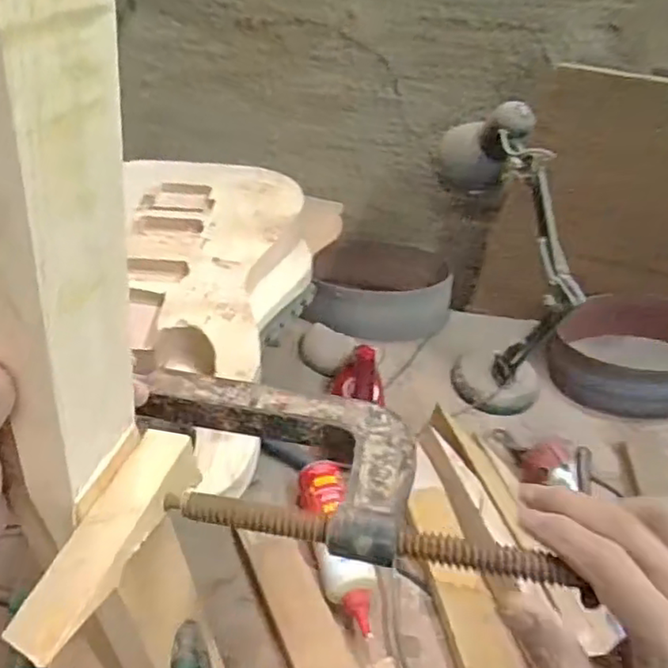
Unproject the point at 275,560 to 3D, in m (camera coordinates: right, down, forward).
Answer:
(-0.073, 0.281, 0.785)

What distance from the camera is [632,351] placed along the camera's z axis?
3.582ft

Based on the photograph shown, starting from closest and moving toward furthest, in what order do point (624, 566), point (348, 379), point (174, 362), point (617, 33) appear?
point (624, 566)
point (174, 362)
point (348, 379)
point (617, 33)

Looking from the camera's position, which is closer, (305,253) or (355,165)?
(305,253)

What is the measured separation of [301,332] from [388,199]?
0.29 metres

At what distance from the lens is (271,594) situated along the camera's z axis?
77.0cm

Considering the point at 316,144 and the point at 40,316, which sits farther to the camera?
the point at 316,144

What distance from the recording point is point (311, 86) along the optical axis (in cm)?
105.3

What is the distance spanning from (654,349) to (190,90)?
0.89m

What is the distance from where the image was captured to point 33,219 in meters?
0.22

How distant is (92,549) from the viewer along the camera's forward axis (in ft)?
1.02

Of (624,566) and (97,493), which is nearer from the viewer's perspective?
(624,566)

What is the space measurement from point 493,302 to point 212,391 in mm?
821

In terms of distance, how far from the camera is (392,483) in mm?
350

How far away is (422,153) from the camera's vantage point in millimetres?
1113

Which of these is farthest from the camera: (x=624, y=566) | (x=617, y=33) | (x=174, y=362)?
(x=617, y=33)

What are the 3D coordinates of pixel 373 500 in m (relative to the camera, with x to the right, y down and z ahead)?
(0.022, 0.090, 0.344)

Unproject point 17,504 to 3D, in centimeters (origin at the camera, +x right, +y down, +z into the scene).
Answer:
(-17.1, 9.2, 34.4)

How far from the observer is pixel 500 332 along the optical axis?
1078 millimetres

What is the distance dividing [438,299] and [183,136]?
0.52 m

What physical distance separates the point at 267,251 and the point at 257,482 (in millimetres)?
365

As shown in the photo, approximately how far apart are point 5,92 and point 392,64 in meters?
0.94

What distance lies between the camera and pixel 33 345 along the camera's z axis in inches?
10.14
